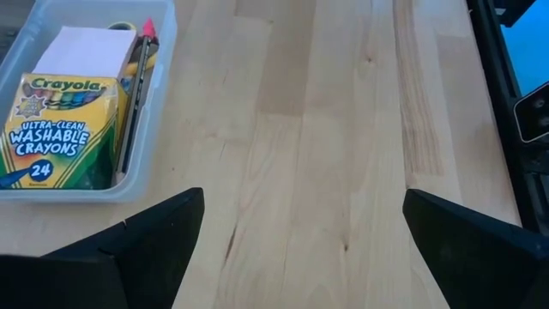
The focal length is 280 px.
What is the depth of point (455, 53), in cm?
31.4
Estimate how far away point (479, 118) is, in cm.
27.5
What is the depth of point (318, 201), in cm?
23.2
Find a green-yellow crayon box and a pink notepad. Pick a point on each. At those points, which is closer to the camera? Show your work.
Green-yellow crayon box: pixel (62, 134), depth ~ 21.0 cm
Pink notepad: pixel (88, 51), depth ~ 27.0 cm
Compare the depths: 21.0 < 27.0
Closer: green-yellow crayon box
